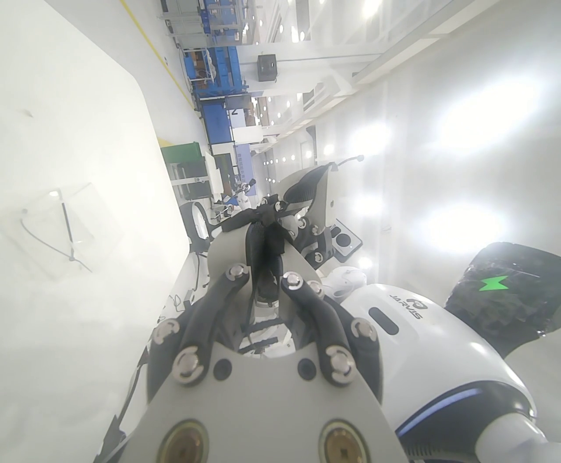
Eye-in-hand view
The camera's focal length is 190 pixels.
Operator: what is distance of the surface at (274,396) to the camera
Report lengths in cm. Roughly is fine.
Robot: roughly 6 centimetres
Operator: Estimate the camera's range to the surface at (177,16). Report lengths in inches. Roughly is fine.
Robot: roughly 147 inches
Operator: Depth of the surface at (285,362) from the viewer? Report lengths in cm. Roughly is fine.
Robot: roughly 6 centimetres
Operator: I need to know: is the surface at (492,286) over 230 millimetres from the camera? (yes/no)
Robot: yes
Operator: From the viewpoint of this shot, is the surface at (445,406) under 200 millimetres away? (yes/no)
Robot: no
